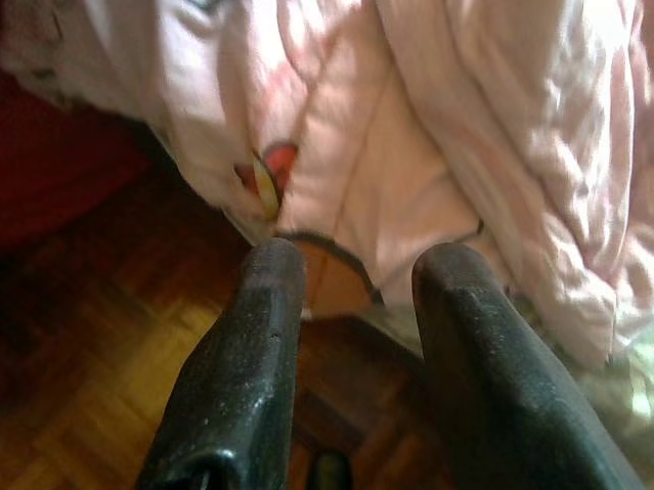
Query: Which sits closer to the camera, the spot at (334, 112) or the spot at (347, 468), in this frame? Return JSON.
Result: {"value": "spot at (334, 112)"}
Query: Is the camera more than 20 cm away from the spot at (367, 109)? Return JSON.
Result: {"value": true}
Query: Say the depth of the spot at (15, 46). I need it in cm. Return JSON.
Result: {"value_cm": 38.0}
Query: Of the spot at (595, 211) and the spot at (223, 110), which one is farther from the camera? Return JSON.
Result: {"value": "spot at (223, 110)"}
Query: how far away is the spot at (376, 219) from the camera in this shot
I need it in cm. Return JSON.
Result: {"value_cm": 24.7}
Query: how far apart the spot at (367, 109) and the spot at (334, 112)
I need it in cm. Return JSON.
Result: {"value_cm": 2.1}
